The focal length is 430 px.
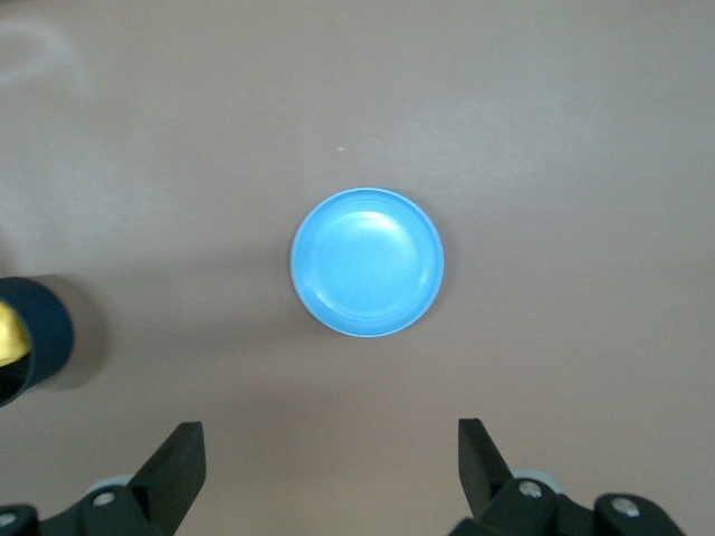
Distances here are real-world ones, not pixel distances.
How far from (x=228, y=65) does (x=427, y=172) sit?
0.29 metres

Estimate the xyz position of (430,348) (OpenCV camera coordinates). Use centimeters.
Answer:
(9.7, 10.9, 59.8)

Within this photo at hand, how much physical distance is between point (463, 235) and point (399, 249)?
0.285 ft

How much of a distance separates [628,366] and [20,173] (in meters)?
0.88

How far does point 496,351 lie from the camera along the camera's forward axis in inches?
23.33

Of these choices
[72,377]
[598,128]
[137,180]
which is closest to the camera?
[598,128]

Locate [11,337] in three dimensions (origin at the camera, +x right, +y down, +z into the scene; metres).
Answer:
(-0.479, 0.094, 0.588)

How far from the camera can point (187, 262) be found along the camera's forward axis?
0.60 m

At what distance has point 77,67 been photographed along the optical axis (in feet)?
1.85

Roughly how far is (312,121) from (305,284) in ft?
0.69

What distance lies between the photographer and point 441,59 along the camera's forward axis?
0.54 meters

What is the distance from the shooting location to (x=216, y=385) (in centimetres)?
62.6

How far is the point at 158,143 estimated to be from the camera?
574 millimetres

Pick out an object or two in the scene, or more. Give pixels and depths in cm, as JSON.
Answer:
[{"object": "plate", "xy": [366, 262], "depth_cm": 57.1}]

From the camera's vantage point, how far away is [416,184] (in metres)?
0.56

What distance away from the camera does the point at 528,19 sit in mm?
522

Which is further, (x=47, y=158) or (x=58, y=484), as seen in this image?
(x=58, y=484)

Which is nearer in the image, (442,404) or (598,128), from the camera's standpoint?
(598,128)
